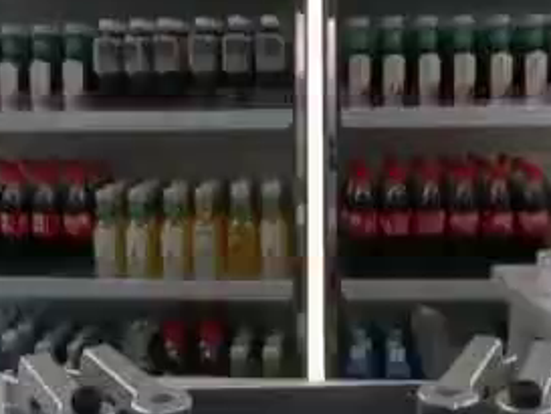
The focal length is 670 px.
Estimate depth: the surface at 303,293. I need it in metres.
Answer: It's about 1.3 m away.
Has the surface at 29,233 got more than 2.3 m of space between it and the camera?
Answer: no
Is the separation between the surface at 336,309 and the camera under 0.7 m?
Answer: no
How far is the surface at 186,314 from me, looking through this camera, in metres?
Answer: Somewhere near 1.6 m.
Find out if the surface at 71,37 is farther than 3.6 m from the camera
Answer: no
